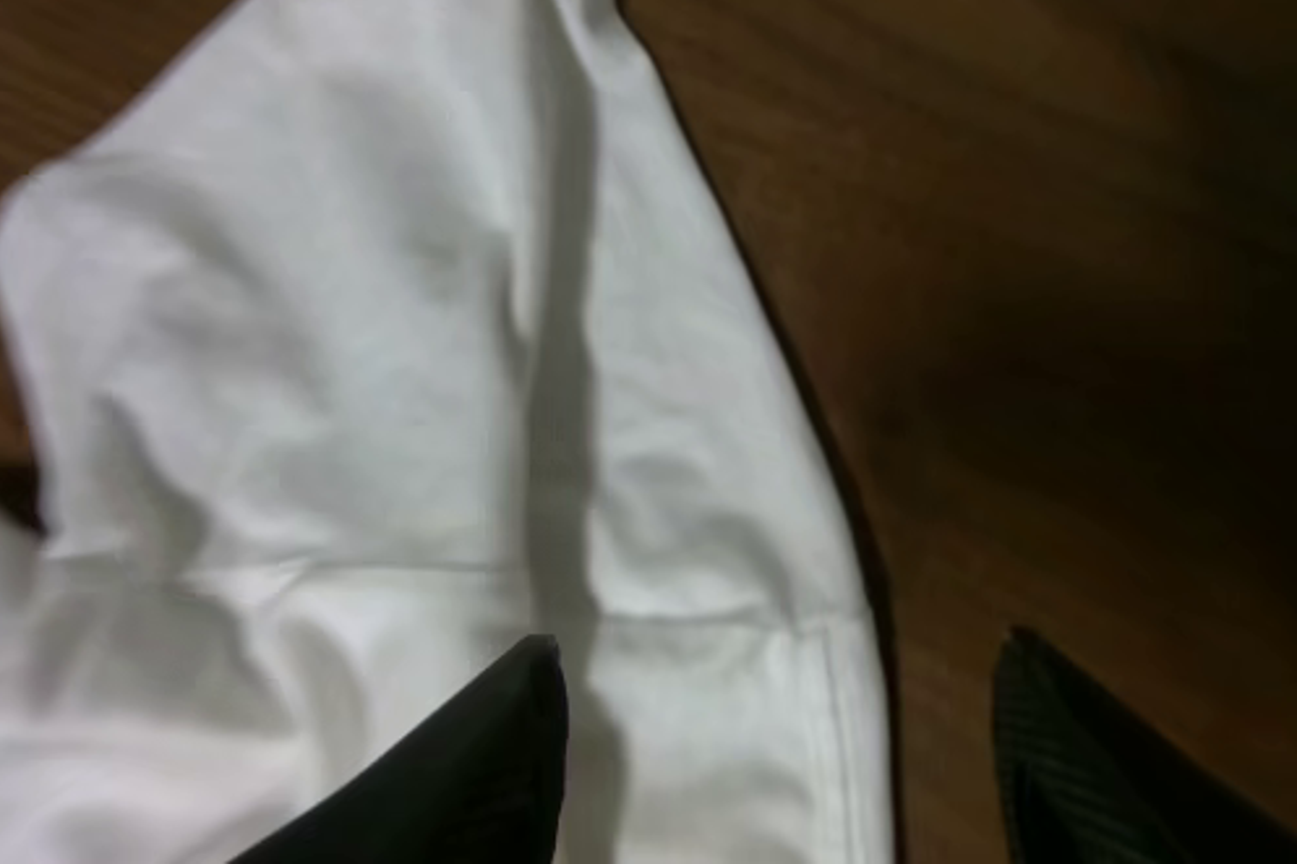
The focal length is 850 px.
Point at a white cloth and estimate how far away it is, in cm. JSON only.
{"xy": [424, 434], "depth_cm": 18.9}
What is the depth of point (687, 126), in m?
0.20
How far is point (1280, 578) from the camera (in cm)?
17.6
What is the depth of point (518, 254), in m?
0.19
